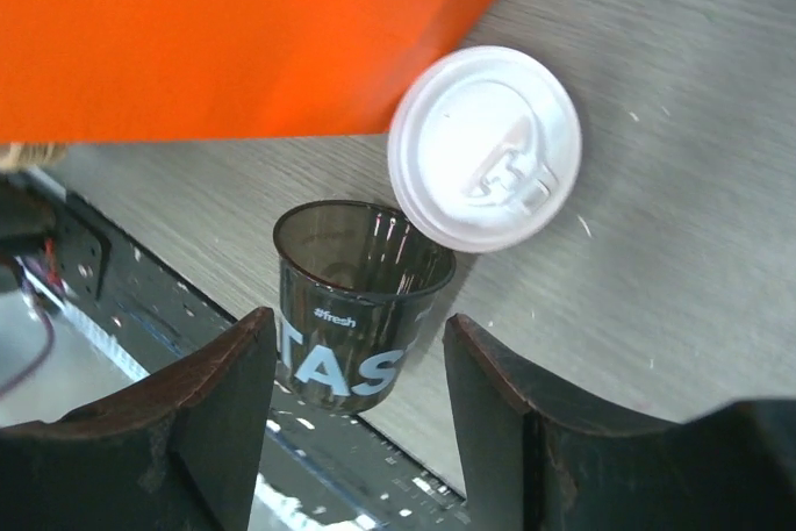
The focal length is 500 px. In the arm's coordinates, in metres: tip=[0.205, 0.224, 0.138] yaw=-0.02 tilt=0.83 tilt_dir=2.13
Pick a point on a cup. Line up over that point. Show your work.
Cup: at (366, 272)
Spot straight below the gripper: (481, 254)
Offset right in the image ≈ -0.057 m
Offset up in the image ≈ -0.014 m
Image right, in the arm's axes = (cos(yaw), sin(yaw)) = (cos(-0.02), sin(-0.02)) = (1.000, -0.020)
Image up, in the arm's axes = (-sin(yaw), cos(yaw)) = (0.020, 1.000)
Move = offset right × image right + offset up × image up = -0.057 × (1.000, -0.020) + (-0.014) × (0.020, 1.000) = (-0.057, -0.013) m
Goal = tip + move = (0.205, 0.224) + (-0.057, -0.013) = (0.148, 0.211) m
Distance to move = √((-0.057)² + (-0.013)²) = 0.058 m
Lined up before the move (within 0.02 m)? 0.058 ≥ 0.02, so no
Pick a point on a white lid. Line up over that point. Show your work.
White lid: at (486, 127)
Spot straight below the gripper: (481, 254)
Offset right in the image ≈ -0.004 m
Offset up in the image ≈ 0.060 m
Image right, in the arm's axes = (cos(yaw), sin(yaw)) = (cos(-0.02), sin(-0.02)) = (1.000, -0.020)
Image up, in the arm's axes = (-sin(yaw), cos(yaw)) = (0.020, 1.000)
Move = offset right × image right + offset up × image up = -0.004 × (1.000, -0.020) + 0.060 × (0.020, 1.000) = (-0.003, 0.060) m
Goal = tip + move = (0.205, 0.224) + (-0.003, 0.060) = (0.202, 0.284) m
Distance to move = √((-0.003)² + 0.060²) = 0.060 m
Lined up before the move (within 0.02 m)? 0.060 ≥ 0.02, so no
